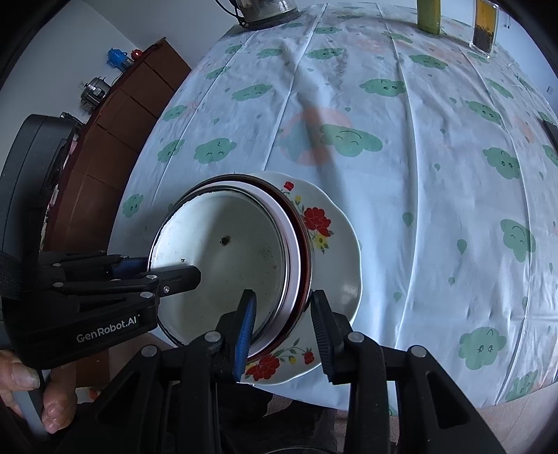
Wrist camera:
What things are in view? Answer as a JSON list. ["gripper", "bowls", "flowered plate", "table", "tablecloth", "brown cabinet", "hand"]
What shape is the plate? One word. Round
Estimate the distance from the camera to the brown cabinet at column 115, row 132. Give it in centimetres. The brown cabinet at column 115, row 132 sits about 124.0 cm away.
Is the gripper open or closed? The gripper is partly open, with its fingers on either side of a rim.
